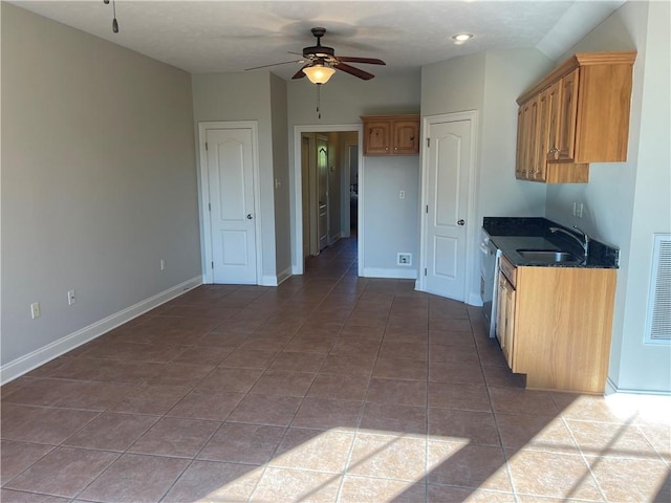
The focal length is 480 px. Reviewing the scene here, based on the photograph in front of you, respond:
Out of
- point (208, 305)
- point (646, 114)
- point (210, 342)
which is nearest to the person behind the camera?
point (646, 114)

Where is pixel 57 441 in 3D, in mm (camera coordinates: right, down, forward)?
(-1564, 1069, 2701)

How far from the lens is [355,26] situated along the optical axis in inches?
161

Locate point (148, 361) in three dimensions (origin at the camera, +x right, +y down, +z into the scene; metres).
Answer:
(-1.50, 0.88, 3.86)

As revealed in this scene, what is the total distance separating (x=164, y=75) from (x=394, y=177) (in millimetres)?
3117

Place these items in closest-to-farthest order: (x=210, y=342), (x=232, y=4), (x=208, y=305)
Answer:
(x=232, y=4)
(x=210, y=342)
(x=208, y=305)

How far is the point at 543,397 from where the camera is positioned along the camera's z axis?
319 cm

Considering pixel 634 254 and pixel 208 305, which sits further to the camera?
pixel 208 305

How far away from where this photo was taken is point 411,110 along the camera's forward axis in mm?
6371

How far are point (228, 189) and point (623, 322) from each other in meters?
4.74

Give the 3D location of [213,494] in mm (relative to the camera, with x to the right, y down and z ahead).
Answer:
(-575, 1143, 2264)

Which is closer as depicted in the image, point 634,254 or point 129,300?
point 634,254

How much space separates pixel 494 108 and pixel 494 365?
8.95 ft

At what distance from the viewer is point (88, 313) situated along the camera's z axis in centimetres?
431

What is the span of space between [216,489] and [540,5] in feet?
12.6

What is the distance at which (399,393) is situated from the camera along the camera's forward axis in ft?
10.7

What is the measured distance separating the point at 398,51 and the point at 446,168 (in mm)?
1393

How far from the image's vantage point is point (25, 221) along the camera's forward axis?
3602mm

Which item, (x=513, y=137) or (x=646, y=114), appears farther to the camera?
(x=513, y=137)

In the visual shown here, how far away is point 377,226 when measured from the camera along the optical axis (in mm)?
6723

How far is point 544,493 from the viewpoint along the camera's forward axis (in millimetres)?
2254

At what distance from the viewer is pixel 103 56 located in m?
4.41

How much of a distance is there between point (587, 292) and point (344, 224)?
310 inches
